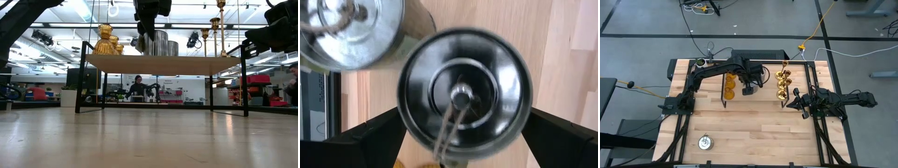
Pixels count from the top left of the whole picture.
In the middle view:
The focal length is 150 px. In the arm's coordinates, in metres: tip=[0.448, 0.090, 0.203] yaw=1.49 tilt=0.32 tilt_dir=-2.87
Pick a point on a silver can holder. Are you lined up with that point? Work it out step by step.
Silver can holder: at (460, 95)
Going straight down, the gripper lands at: (464, 111)
Error right in the image ≈ -0.001 m
Error up in the image ≈ 0.015 m
Image right, in the arm's axes = (cos(yaw), sin(yaw)) = (cos(1.49), sin(1.49)) = (0.081, 0.997)
Image up, in the arm's axes = (-sin(yaw), cos(yaw)) = (-0.997, 0.081)
Move = error right * image right + error up * image up = -0.001 * (0.081, 0.997) + 0.015 * (-0.997, 0.081) = (-0.015, 0.000) m
Goal = tip + move = (0.448, 0.090) + (-0.015, 0.000) = (0.433, 0.090) m
Length of the move = sqrt((-0.015)^2 + 0.000^2) = 0.015 m
Lined up (within 0.02 m)? 0.015 < 0.02, so yes
